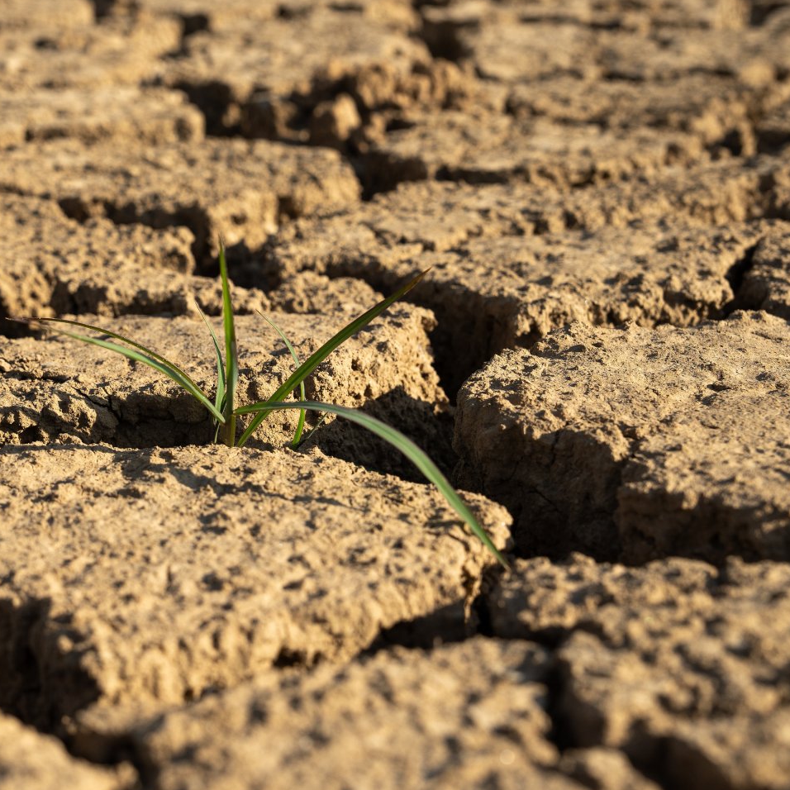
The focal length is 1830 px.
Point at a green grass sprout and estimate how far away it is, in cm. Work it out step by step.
Pixel: (279, 394)
Edge pixels: (21, 321), (504, 559)
Size in pixels = sqrt((504 - 21)**2 + (559 - 321)**2) = 538 px
Actual size ~ 12.3 cm
Depth = focal length * actual size / size in pixels = 1830 * 12.3 / 538 = 41.8 cm
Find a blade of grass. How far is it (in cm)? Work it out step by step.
Pixel: (395, 444)
Edge pixels: (266, 401), (507, 563)
Size in pixels = sqrt((507 - 266)**2 + (563 - 401)**2) = 290 px
Actual size ~ 5.9 cm
Depth = focal length * actual size / size in pixels = 1830 * 5.9 / 290 = 37.2 cm
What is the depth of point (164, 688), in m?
0.342
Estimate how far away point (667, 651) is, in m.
0.333
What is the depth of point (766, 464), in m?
0.391
